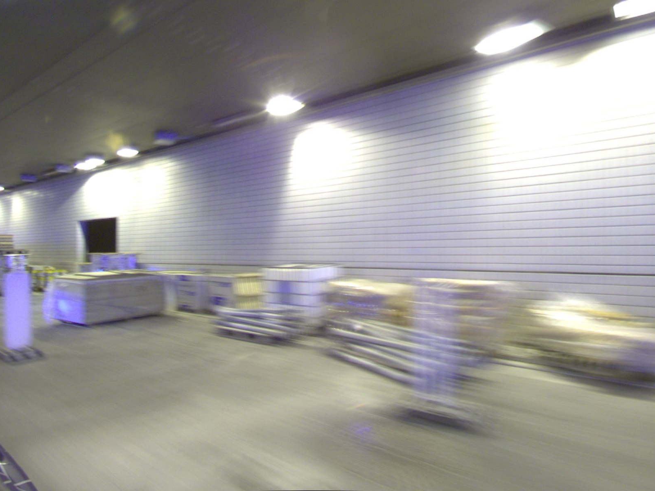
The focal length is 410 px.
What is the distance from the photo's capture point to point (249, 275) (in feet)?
28.9

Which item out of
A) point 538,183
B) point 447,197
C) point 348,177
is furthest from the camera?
point 348,177

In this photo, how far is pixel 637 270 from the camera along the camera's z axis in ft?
17.6

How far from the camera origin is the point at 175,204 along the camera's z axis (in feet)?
37.5

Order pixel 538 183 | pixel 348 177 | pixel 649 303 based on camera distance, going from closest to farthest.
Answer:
pixel 649 303 < pixel 538 183 < pixel 348 177

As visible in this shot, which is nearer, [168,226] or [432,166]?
[432,166]

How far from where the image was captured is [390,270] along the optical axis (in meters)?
7.34

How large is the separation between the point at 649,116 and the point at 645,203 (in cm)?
107

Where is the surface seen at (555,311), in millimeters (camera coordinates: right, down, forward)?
(2743, 769, 5024)

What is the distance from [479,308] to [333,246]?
3.54 meters

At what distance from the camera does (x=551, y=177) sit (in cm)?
593

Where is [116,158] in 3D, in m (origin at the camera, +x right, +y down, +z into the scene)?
(-6.93, -2.77, 13.16)

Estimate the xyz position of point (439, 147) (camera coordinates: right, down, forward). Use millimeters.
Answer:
(1877, -1595, 6904)

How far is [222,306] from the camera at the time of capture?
8.95 metres

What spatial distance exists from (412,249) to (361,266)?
3.45ft

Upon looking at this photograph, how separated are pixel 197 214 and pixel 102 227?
15.6m

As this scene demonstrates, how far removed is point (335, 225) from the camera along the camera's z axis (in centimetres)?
814

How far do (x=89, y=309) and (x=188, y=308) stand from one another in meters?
2.31

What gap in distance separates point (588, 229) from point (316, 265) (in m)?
4.71

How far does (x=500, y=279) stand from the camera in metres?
6.25

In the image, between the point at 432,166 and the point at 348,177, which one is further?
the point at 348,177

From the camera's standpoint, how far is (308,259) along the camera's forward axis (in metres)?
8.55

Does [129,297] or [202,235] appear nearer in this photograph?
[129,297]
